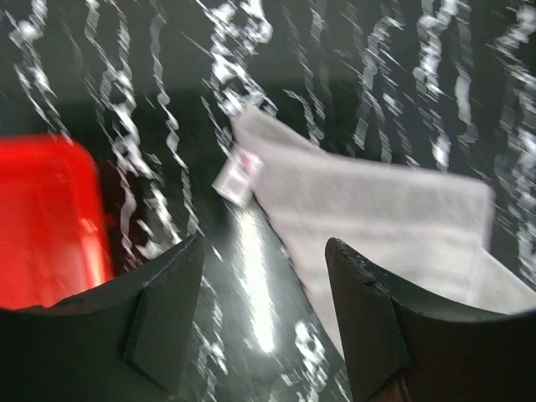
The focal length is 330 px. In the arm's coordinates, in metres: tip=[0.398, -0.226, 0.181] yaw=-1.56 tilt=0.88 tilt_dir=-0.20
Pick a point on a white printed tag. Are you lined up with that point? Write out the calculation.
White printed tag: at (237, 177)
Spot straight below the gripper: (223, 222)
Offset right in the picture ≈ 0.013 m
Offset up in the picture ≈ 0.042 m
Picture right, in the arm's axes = (cos(yaw), sin(yaw)) = (cos(-1.56), sin(-1.56)) = (0.011, -1.000)
Picture up, in the arm's axes = (-sin(yaw), cos(yaw)) = (1.000, 0.011)
Move = offset right × picture right + offset up × picture up = 0.013 × (0.011, -1.000) + 0.042 × (1.000, 0.011) = (0.042, -0.013) m
Target = tip + move = (0.398, -0.226) + (0.042, -0.013) = (0.440, -0.239) m
Length of the move = √(0.042² + (-0.013)²) = 0.044 m
Lined up (within 0.02 m)? 0.044 ≥ 0.02, so no
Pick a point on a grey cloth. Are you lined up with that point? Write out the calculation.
Grey cloth: at (420, 222)
Spot straight below the gripper: (223, 222)
Offset right in the picture ≈ 0.214 m
Offset up in the picture ≈ -0.001 m
Picture right, in the arm's axes = (cos(yaw), sin(yaw)) = (cos(-1.56), sin(-1.56)) = (0.011, -1.000)
Picture up, in the arm's axes = (-sin(yaw), cos(yaw)) = (1.000, 0.011)
Move = offset right × picture right + offset up × picture up = 0.214 × (0.011, -1.000) + (-0.001) × (1.000, 0.011) = (0.001, -0.214) m
Target = tip + move = (0.398, -0.226) + (0.001, -0.214) = (0.399, -0.440) m
Length of the move = √(0.001² + (-0.214)²) = 0.214 m
Lined up (within 0.02 m)? 0.214 ≥ 0.02, so no
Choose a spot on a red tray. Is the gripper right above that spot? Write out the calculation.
Red tray: at (54, 255)
Spot straight below the gripper: (223, 222)
Offset right in the picture ≈ -0.143 m
Offset up in the picture ≈ -0.027 m
Picture right, in the arm's axes = (cos(yaw), sin(yaw)) = (cos(-1.56), sin(-1.56)) = (0.011, -1.000)
Picture up, in the arm's axes = (-sin(yaw), cos(yaw)) = (1.000, 0.011)
Move = offset right × picture right + offset up × picture up = -0.143 × (0.011, -1.000) + (-0.027) × (1.000, 0.011) = (-0.029, 0.143) m
Target = tip + move = (0.398, -0.226) + (-0.029, 0.143) = (0.369, -0.083) m
Length of the move = √((-0.029)² + 0.143²) = 0.146 m
Lined up (within 0.02 m)? 0.146 ≥ 0.02, so no
